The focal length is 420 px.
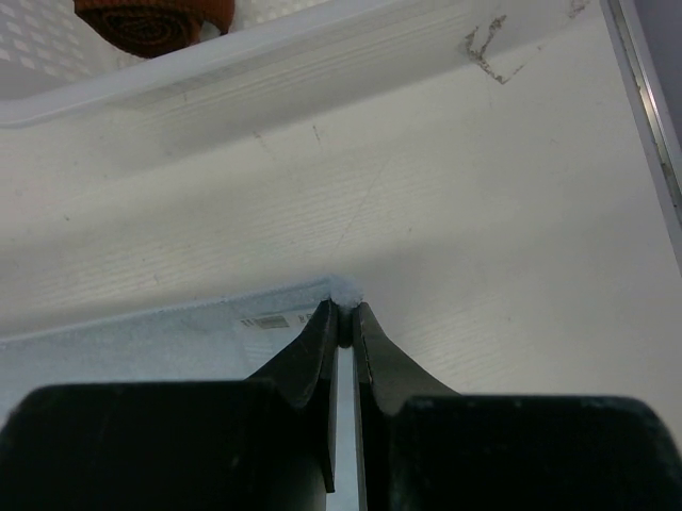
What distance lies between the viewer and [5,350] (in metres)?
0.311

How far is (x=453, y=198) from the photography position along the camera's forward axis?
303 mm

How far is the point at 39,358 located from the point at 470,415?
0.376 meters

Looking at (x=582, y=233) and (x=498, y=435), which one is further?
(x=582, y=233)

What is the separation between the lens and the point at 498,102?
0.300 m

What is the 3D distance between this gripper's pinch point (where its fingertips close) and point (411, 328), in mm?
167

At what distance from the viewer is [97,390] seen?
0.111ft

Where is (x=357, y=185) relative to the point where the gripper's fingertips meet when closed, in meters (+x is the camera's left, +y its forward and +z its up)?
(-0.007, 0.153, 0.073)

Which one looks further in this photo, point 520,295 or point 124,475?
point 520,295

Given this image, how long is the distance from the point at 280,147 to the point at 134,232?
12.4cm

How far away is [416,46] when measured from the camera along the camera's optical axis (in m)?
0.299

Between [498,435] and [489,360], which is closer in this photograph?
[498,435]

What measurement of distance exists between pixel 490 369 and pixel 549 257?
0.093 m

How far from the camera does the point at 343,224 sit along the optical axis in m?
0.304

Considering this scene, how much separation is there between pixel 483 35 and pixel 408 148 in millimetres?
97

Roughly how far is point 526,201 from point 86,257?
32.4 centimetres

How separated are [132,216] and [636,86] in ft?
1.257

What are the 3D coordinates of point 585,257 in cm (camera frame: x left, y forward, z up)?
(-17.3, 30.4, 0.4)

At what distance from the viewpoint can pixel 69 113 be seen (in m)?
0.204

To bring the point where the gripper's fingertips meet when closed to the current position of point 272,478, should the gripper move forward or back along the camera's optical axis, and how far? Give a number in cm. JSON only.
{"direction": "back", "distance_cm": 10.8}

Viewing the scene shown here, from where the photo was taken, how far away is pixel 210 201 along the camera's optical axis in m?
0.304

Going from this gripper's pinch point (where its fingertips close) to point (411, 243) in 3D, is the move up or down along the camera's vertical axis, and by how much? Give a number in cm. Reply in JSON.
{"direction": "up", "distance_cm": 3.2}

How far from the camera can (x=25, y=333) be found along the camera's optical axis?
308mm

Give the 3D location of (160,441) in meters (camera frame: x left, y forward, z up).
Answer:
(0.014, 0.031, -0.013)

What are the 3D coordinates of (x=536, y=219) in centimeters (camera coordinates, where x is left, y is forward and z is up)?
(-13.6, 30.3, 3.1)
